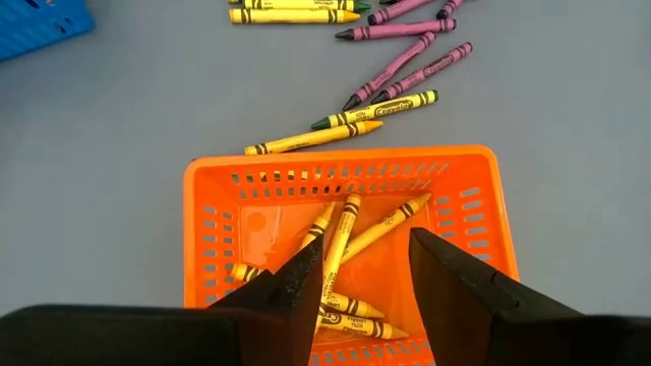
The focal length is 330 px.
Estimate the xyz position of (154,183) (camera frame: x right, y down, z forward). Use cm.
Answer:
(-10.7, -0.2, 20.0)

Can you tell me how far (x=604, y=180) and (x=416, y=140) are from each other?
0.479ft

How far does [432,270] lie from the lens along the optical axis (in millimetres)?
84

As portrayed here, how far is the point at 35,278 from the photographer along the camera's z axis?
7.17 inches

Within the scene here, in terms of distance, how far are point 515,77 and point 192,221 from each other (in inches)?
9.73

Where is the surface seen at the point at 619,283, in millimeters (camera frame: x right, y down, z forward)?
(202, 67, 225)

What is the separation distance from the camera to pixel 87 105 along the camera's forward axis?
0.673ft

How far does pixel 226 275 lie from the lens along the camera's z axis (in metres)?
0.176

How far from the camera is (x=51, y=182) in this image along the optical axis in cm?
19.3

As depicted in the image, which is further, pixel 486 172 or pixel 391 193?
pixel 391 193

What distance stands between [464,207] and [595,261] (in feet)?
0.402

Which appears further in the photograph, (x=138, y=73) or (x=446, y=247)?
(x=138, y=73)

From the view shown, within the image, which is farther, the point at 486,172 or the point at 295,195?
the point at 295,195

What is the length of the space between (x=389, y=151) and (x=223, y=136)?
0.110 meters

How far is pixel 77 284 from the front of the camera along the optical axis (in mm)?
184

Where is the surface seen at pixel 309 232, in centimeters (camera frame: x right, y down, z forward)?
(-1.1, 2.7, 19.8)

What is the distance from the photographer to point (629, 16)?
275 mm

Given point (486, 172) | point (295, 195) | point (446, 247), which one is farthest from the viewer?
point (295, 195)

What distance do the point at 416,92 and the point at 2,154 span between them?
0.264 metres

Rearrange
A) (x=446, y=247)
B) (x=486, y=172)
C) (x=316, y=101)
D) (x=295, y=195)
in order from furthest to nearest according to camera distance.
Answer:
(x=316, y=101) > (x=295, y=195) > (x=486, y=172) > (x=446, y=247)

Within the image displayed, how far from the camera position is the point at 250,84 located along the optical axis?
0.726ft

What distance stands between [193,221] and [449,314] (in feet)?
0.369

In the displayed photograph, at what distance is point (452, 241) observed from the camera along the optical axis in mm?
198
